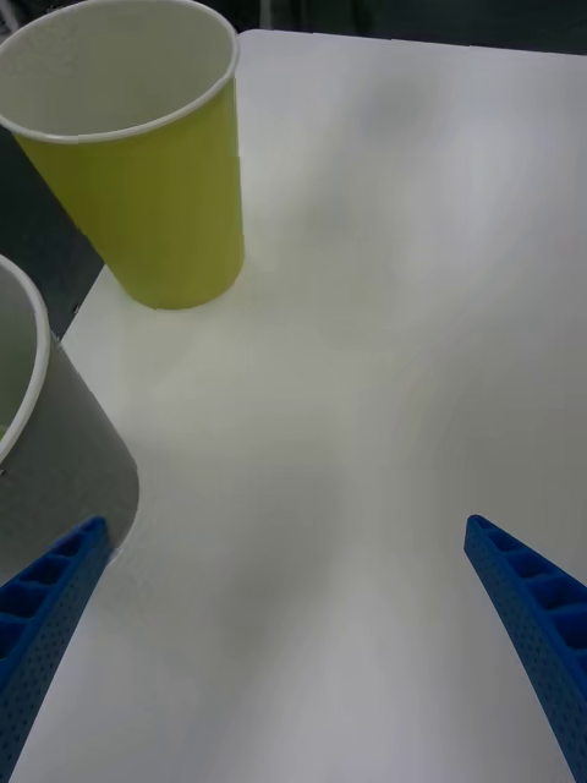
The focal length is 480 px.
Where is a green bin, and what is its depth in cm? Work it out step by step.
Pixel: (171, 195)
Edge pixels: (27, 158), (237, 151)
Size in the image = sqrt((237 - 27)^2 + (158 - 151)^2) = 210 px
True size: about 17.5 cm
Depth = focal length * true size / size in the image = 480 * 17.5 / 210 = 40.0 cm
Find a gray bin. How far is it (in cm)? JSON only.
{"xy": [61, 477], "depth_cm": 29.2}
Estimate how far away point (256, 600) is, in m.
0.401
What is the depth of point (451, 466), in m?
0.446
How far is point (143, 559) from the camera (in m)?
0.421
